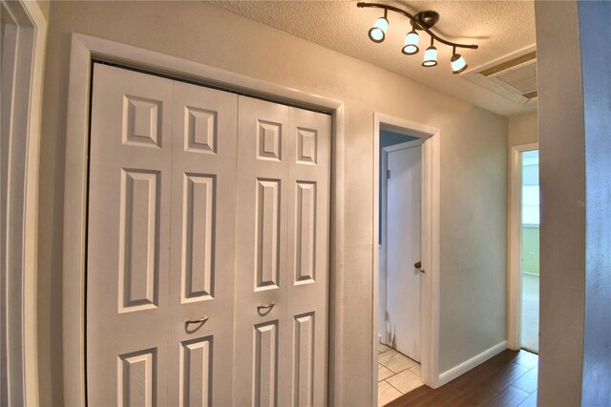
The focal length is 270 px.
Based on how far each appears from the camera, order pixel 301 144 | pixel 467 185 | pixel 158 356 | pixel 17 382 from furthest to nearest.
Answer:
pixel 467 185, pixel 301 144, pixel 158 356, pixel 17 382

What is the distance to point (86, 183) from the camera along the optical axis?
106 centimetres

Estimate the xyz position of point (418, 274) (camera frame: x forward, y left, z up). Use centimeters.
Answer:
(242, -103, -65)

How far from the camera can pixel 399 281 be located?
2.63 metres

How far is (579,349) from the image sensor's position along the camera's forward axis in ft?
1.13

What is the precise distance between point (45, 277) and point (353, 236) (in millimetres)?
1451

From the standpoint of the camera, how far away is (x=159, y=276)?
118cm

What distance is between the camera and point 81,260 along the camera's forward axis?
1032 millimetres

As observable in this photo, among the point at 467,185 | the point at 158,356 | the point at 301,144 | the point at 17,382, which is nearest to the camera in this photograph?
the point at 17,382

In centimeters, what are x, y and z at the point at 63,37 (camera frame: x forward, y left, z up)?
(102, 93, 64)

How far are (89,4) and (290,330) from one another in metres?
1.75

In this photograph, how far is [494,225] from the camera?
103 inches

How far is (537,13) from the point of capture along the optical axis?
1.28 feet

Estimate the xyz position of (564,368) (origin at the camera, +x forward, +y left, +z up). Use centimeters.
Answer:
(35, -34, -22)

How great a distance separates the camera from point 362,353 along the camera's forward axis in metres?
1.70

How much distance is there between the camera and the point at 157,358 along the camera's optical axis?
117 centimetres

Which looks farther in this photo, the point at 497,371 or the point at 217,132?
the point at 497,371

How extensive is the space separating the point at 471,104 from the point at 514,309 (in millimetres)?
2112

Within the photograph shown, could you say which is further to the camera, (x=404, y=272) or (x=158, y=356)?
(x=404, y=272)

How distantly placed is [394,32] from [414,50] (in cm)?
21

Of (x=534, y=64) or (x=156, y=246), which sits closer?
(x=156, y=246)

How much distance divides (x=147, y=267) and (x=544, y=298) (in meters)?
1.31

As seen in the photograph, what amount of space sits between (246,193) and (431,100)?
1.69 meters
